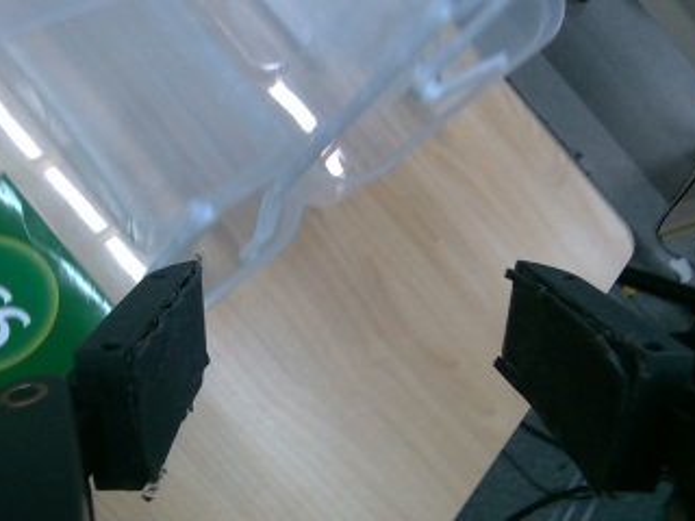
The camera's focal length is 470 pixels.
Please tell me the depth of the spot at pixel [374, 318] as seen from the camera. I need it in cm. I'd estimate 32.5 centimeters.
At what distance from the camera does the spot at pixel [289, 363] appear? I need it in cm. Roughly 29.3 centimeters from the viewpoint.
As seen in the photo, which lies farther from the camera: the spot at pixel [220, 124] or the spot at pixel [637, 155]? Farther: the spot at pixel [637, 155]
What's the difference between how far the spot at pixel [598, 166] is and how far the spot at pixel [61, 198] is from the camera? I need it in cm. Depth difference is 113.3 centimeters.
